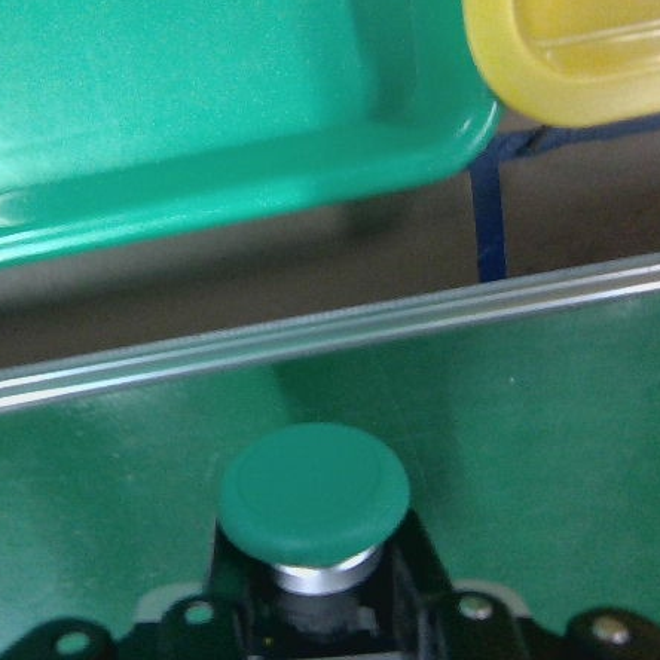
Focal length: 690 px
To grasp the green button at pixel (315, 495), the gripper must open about 3.8 cm.
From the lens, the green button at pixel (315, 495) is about 14.0 cm away.
